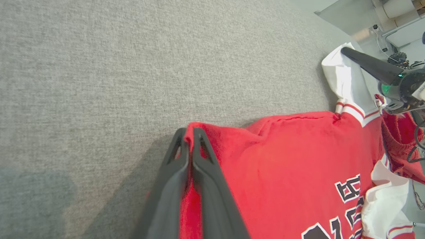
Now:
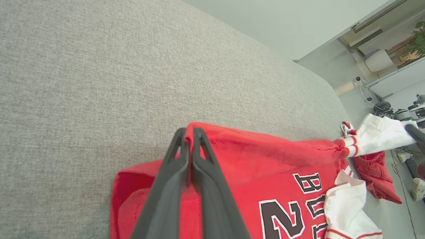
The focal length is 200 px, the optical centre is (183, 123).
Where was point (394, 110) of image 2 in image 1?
[410, 62]
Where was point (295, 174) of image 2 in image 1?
[337, 184]
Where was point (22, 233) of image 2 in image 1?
out of view
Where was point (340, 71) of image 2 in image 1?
[357, 18]
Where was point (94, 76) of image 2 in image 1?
[73, 107]
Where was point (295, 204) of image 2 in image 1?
[336, 220]
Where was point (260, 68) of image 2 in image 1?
[295, 40]
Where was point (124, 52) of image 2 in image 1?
[117, 52]
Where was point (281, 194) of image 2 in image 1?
[322, 212]
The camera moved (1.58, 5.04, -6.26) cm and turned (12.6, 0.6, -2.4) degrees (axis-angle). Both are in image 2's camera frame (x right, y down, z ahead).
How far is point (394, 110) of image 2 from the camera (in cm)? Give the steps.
In image 1: (410, 62)
Lens distortion: too large to triangulate
Estimated depth ≈ 245.6 cm
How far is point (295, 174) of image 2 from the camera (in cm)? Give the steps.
In image 1: (337, 184)
Lens distortion: small
Without the rotation = (337, 184) rotated by (-12.6, -0.6, 2.4) degrees = (345, 243)
Disparity in y = 243 - 174 = 69 px
Pixels from centre = 243 - 123 = 120 px
Depth = (focal length · move down - pixels from centre · move ahead) / disparity = (200 · 5.04 - 120 · (-6.26)) / 69 = (1008 - (-751.2)) / 69 = 1759.2 / 69 = 25.5 cm
